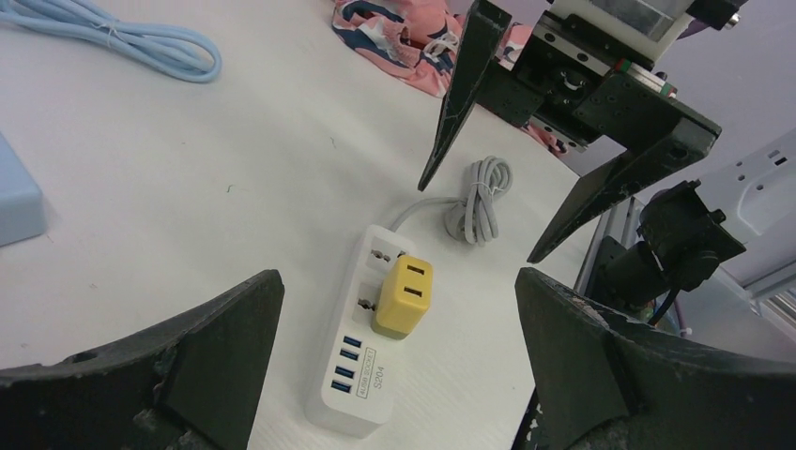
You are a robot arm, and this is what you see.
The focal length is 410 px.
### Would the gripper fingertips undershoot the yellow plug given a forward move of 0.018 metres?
Yes.

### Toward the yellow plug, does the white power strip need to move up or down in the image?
Up.

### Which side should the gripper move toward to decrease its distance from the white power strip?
Left.

